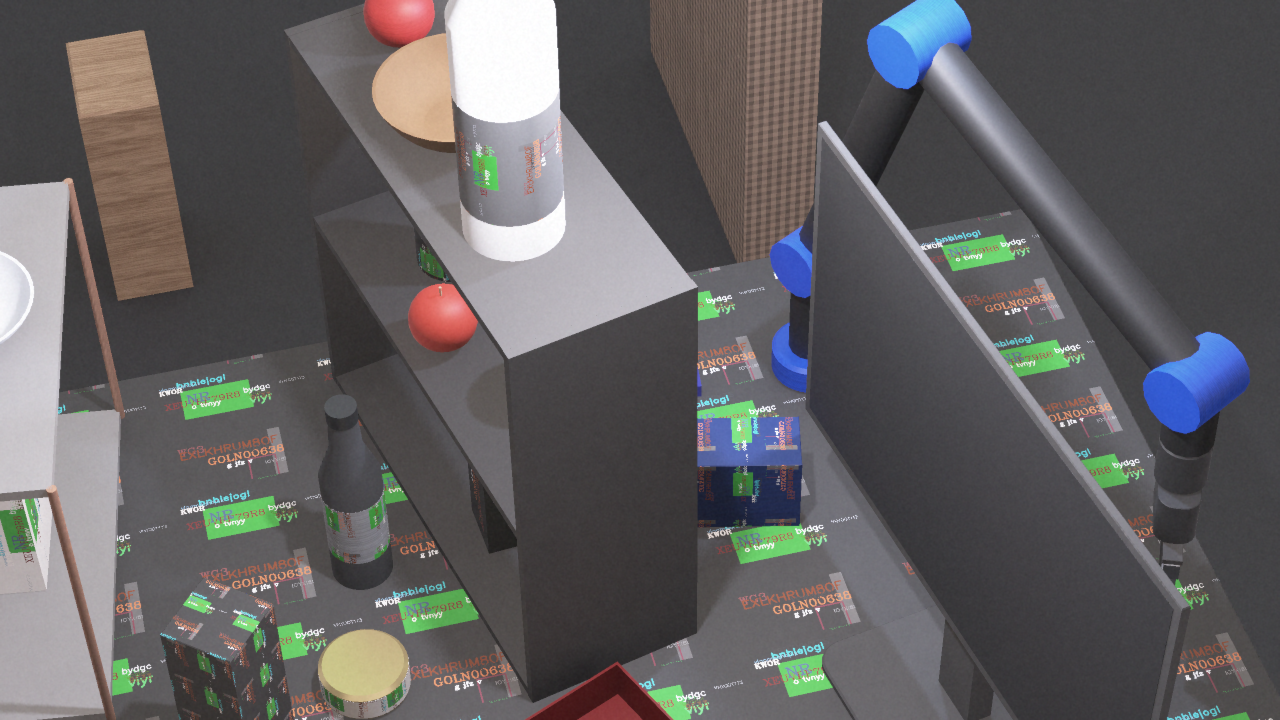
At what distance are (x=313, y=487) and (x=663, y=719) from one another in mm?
475

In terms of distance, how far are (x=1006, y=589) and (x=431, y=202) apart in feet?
1.940

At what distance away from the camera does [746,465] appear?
2.613 meters

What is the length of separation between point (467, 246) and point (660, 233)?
1.848 metres

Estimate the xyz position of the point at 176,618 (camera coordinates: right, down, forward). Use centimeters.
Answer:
(-40.5, 22.6, 235.9)

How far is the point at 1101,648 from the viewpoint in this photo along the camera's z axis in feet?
6.993

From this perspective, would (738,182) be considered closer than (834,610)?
No

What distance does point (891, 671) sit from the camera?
2541 millimetres

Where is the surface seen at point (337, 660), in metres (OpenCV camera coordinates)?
(-0.283, 0.281, 2.528)

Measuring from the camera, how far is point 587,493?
7.754 feet

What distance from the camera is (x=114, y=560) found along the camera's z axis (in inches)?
104.23

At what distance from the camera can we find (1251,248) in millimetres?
4085

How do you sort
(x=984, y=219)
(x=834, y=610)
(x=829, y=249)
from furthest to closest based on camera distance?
(x=984, y=219)
(x=834, y=610)
(x=829, y=249)

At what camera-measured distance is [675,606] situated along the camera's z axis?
8.339 feet

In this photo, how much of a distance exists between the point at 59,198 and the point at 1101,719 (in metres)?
1.082

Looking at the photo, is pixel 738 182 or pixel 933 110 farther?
pixel 933 110

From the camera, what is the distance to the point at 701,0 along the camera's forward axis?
396.3cm
